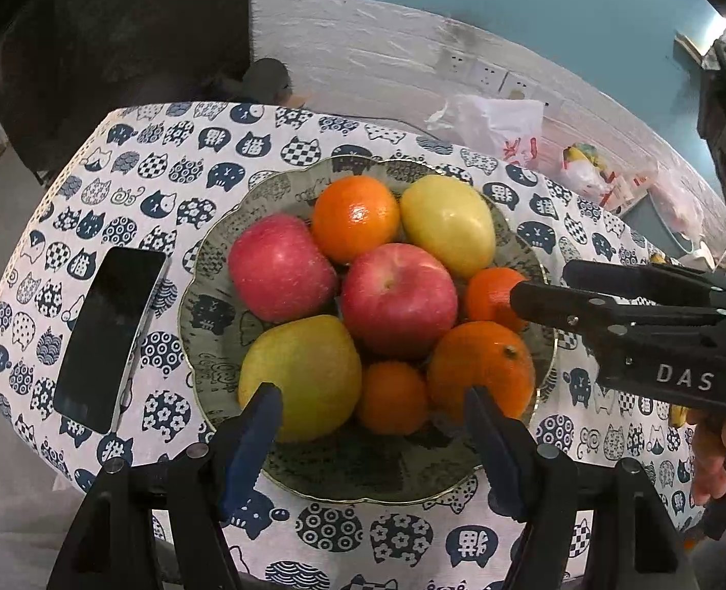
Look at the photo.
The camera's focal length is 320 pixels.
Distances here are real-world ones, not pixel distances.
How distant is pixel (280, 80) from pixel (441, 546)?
Roughly 92.7 cm
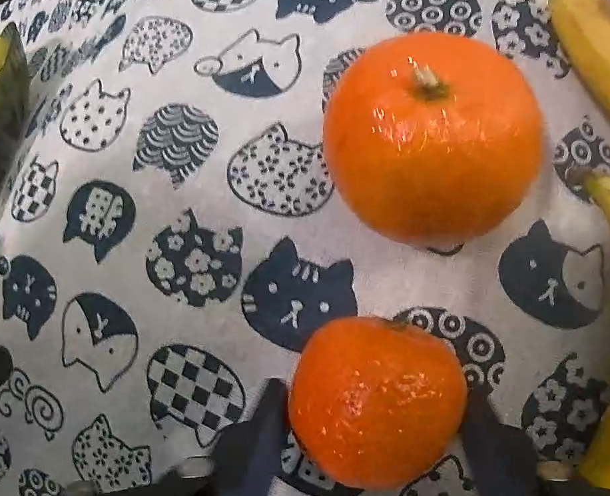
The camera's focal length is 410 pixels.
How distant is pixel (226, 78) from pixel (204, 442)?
Roughly 14.7 cm
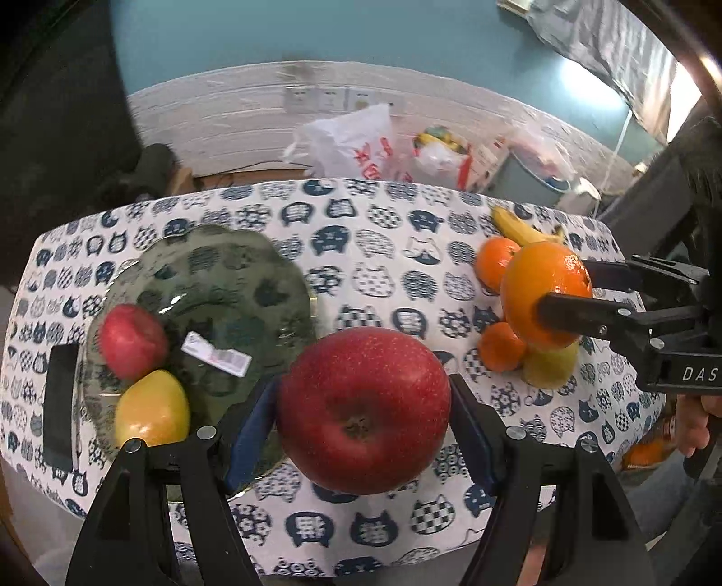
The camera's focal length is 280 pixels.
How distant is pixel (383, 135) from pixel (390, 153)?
Roughly 5.4 cm
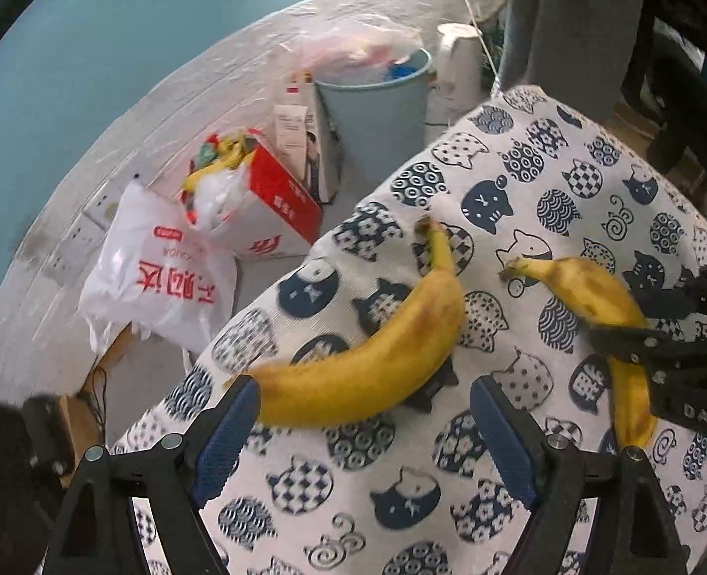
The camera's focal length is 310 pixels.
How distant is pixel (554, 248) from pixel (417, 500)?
Roughly 18.4 cm
